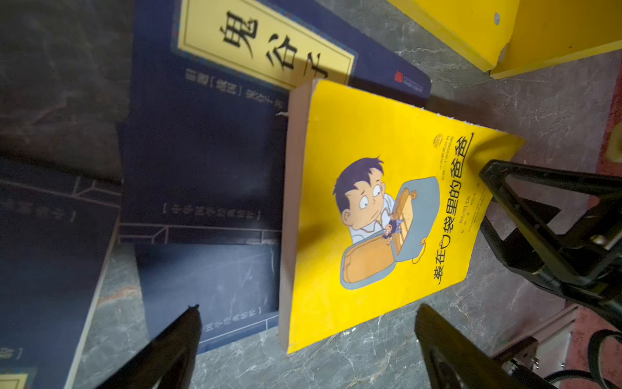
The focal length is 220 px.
In the camera image, with column numbers increasing leftward, does the yellow book at (x=387, y=196) have a larger or smaller column number than the gripper?
smaller
Scanning the image like a line of Arabic text, which would you come to first, the yellow book at (x=387, y=196) or the top navy book at (x=221, y=60)?
the yellow book
If y counts upward from the bottom of the image, does min(y of the top navy book at (x=221, y=60), y of the yellow book at (x=387, y=196)) equal the y of the top navy book at (x=221, y=60)?
no
